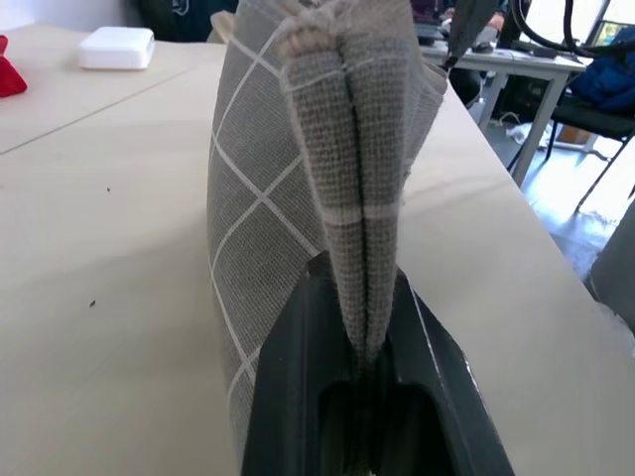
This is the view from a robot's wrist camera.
How far does the spot at pixel (249, 320) lie from the point of view of this shot? In metres, please. Return JSON.
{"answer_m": 0.106}
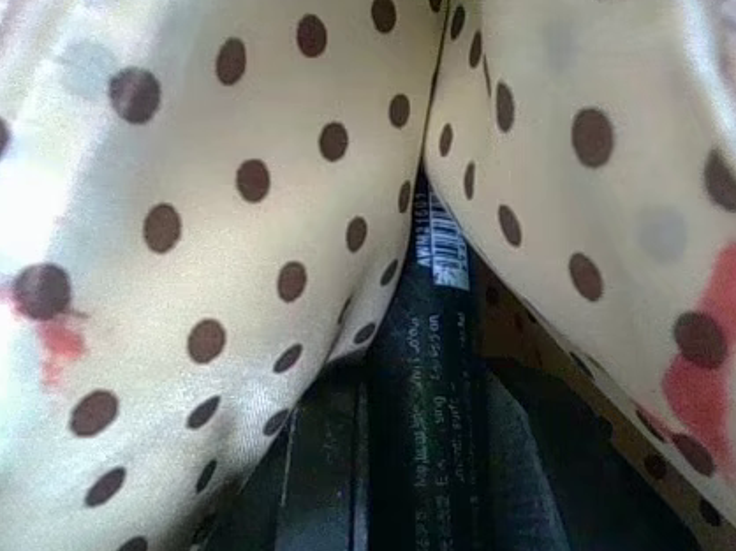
How far does the dark marker barrel at (432, 432) lie from the point of view of this shot? In metres, please. Return JSON.
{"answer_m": 0.083}
